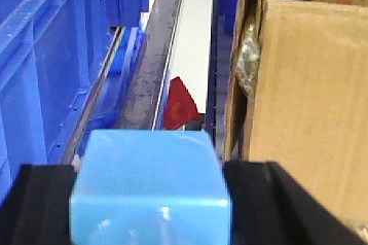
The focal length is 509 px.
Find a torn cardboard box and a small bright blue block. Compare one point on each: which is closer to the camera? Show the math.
Torn cardboard box: pixel (352, 91), depth ≈ 32.0 cm
Small bright blue block: pixel (147, 177), depth ≈ 9.7 cm
Compare the depths: 9.7 < 32.0
Answer: small bright blue block
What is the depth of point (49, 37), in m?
0.406
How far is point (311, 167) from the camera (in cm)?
35.4
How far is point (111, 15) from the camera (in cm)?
65.2
